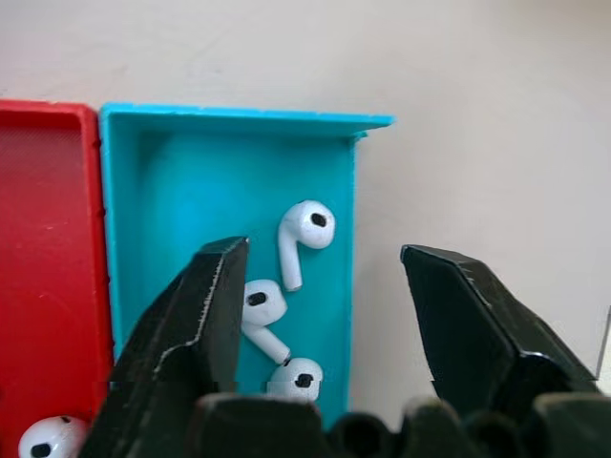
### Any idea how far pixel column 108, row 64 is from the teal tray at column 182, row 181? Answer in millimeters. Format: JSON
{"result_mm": 37}

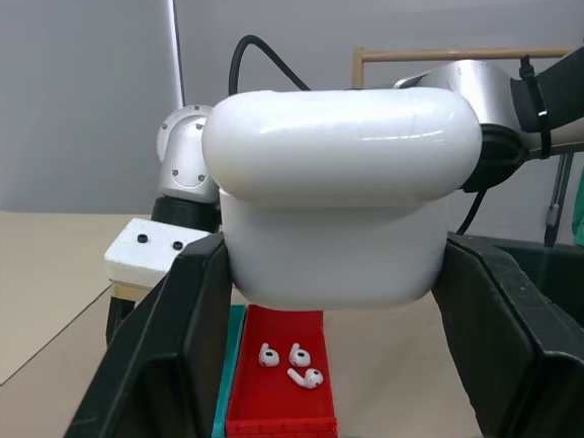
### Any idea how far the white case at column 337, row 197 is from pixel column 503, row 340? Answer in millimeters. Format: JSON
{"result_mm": 37}

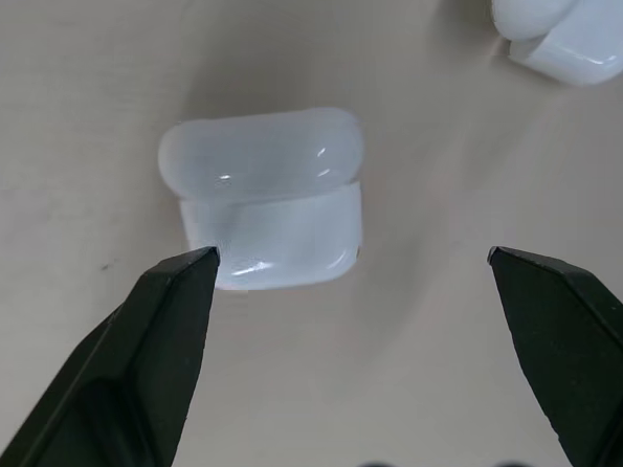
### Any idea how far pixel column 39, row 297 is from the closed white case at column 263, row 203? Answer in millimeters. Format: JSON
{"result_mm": 78}

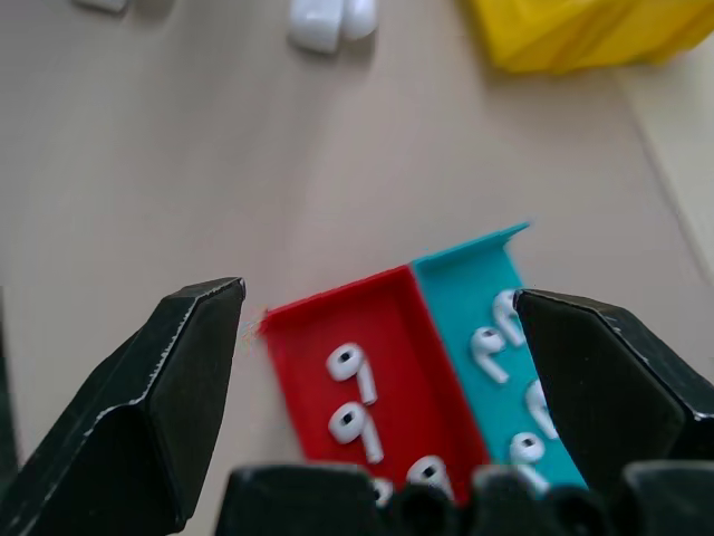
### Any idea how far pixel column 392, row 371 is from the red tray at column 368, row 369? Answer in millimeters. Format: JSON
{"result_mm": 12}

